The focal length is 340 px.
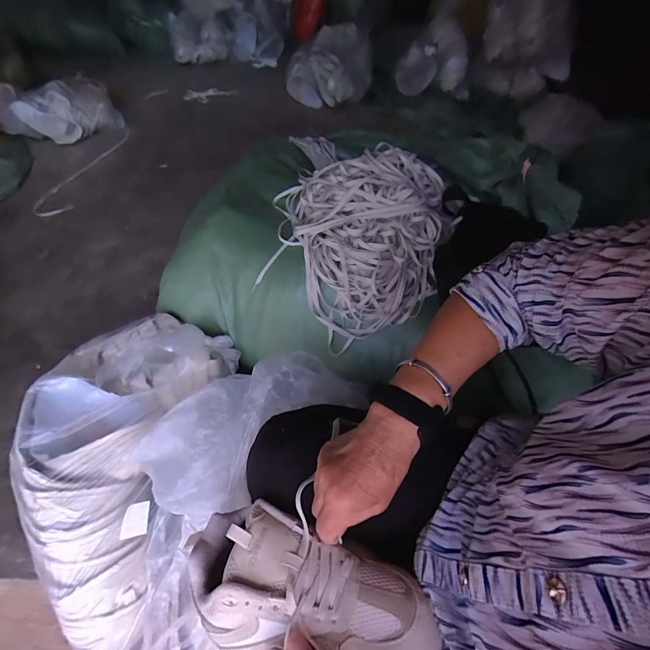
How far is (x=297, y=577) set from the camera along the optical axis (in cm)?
29.9

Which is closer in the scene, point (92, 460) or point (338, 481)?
point (338, 481)

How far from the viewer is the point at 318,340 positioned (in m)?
0.64

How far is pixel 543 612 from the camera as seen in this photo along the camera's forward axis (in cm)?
20.5

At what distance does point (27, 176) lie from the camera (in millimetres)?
1527

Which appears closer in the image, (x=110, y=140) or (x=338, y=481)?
(x=338, y=481)

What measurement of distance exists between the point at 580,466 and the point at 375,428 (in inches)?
5.89

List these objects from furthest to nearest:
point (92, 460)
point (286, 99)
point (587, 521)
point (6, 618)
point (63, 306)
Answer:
1. point (286, 99)
2. point (63, 306)
3. point (6, 618)
4. point (92, 460)
5. point (587, 521)

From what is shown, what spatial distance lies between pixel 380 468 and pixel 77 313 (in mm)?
1139

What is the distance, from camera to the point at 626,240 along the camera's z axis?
0.776 feet

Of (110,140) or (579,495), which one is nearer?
(579,495)

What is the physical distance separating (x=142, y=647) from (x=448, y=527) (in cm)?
55.6

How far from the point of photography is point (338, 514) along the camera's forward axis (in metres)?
0.29

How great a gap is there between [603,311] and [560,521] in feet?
0.48

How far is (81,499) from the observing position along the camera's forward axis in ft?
1.73

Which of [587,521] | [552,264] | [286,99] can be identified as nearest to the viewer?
[587,521]

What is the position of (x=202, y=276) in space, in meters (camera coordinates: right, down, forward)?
(-0.259, -0.102, 0.718)

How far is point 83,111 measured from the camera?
5.438 feet

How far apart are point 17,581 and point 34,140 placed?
192.1cm

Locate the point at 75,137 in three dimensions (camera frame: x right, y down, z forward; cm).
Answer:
(-125.9, -94.3, 171.2)

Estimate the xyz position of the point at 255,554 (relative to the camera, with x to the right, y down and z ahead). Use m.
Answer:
(-0.062, 0.205, 0.304)

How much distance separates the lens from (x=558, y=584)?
0.672ft

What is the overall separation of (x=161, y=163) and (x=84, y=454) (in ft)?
4.89
